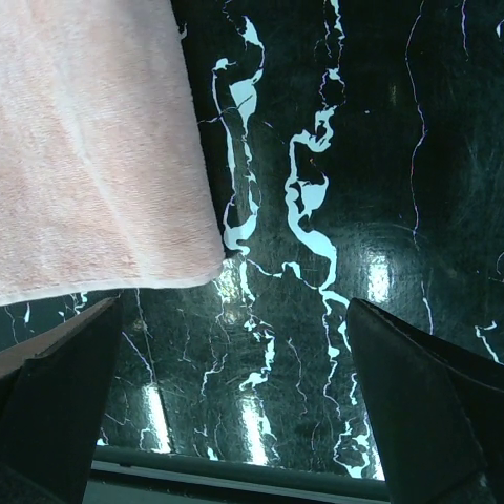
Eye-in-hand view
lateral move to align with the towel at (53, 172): left 9.8 centimeters
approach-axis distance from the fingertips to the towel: 9.6 centimeters
